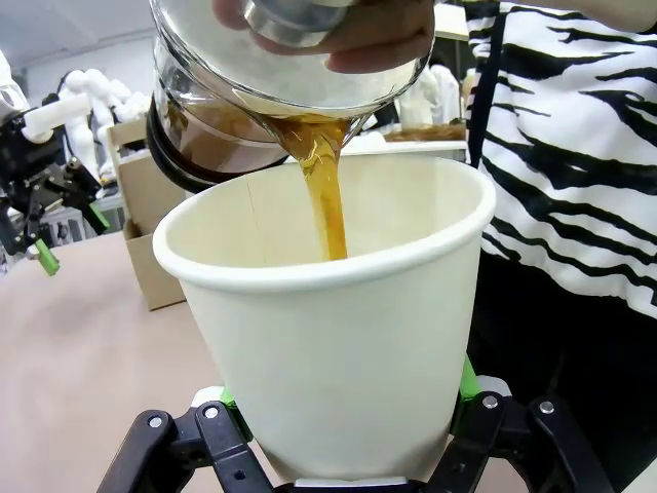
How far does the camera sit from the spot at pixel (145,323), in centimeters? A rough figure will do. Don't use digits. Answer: thirty-nine centimetres
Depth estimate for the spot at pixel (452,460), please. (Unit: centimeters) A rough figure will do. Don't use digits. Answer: seven centimetres
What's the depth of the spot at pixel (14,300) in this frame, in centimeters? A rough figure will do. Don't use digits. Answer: forty-five centimetres
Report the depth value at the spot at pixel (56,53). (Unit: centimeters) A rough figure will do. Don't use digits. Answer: four hundred thirty-four centimetres
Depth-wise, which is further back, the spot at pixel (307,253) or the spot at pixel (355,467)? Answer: the spot at pixel (307,253)
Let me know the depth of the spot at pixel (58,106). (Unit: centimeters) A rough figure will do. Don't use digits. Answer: twenty-seven centimetres
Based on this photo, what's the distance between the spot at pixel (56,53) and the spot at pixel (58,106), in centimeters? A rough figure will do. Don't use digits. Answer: six hundred seventy centimetres
